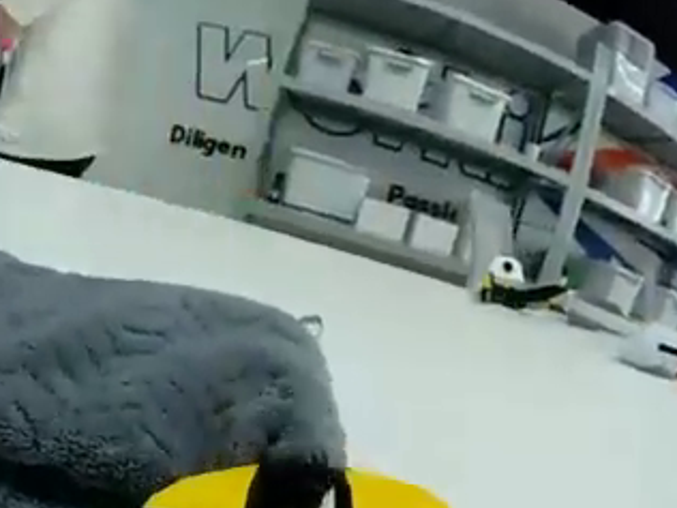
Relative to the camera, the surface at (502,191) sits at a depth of 8.6 feet.
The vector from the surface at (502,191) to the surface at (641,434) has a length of 8.1 feet.
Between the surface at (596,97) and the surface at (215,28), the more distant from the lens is the surface at (215,28).
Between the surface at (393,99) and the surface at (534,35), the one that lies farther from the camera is the surface at (534,35).
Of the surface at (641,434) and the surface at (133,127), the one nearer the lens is the surface at (641,434).
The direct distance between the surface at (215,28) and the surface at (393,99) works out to 4.0 feet.
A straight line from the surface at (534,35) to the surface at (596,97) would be 2.8 feet long.
